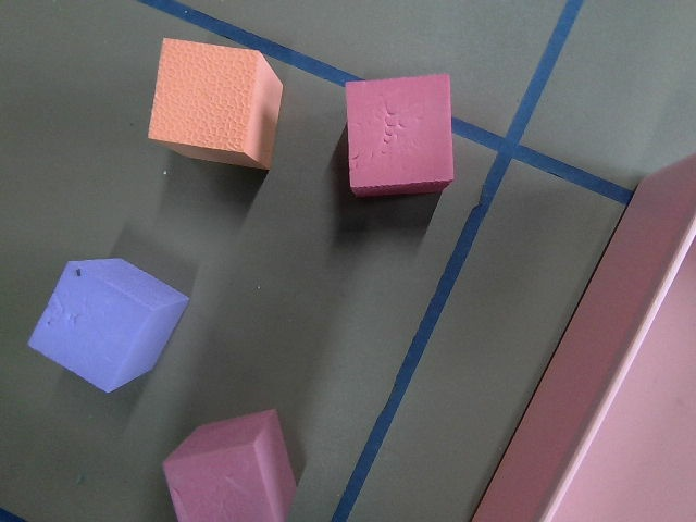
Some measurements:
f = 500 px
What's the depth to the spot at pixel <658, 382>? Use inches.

13.1 inches

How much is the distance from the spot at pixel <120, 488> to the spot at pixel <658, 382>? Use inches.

15.1 inches

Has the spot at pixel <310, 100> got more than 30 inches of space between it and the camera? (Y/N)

N

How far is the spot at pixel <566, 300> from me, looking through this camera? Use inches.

13.3 inches

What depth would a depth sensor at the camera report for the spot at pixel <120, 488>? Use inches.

14.5 inches

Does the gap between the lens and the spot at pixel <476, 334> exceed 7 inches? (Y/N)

Y

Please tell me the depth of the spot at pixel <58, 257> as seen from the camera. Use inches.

14.4 inches

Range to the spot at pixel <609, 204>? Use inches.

13.2 inches

